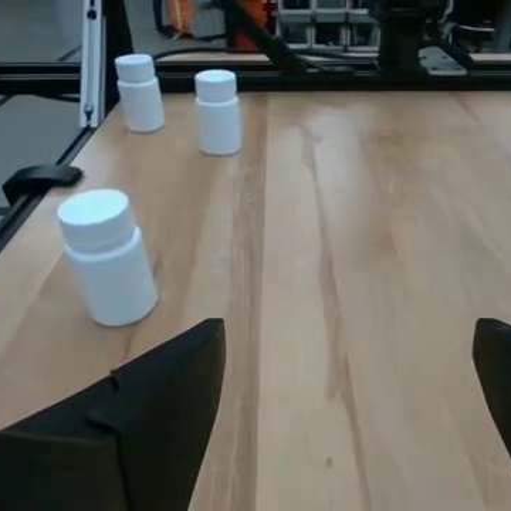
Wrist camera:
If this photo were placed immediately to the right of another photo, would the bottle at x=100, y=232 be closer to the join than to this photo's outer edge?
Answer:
Yes
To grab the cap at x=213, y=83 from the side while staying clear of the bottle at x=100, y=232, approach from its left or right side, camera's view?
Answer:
Right
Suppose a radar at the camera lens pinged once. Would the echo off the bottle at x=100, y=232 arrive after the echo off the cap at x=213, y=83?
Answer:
No
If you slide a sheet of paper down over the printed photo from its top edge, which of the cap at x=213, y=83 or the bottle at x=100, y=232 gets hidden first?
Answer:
The cap
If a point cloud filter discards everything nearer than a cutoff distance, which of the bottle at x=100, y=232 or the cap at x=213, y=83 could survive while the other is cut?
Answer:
The cap
